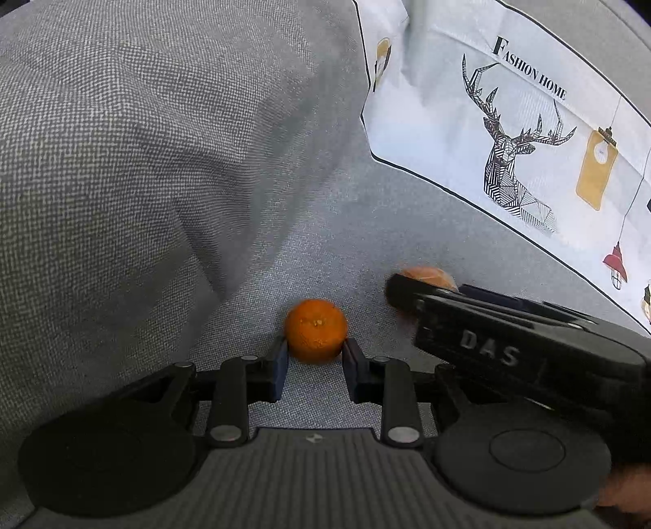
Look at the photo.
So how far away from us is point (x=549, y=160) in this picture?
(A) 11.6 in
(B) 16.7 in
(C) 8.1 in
(A) 11.6 in
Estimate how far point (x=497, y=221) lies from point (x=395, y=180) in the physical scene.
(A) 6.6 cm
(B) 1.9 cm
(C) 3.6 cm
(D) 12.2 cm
(D) 12.2 cm
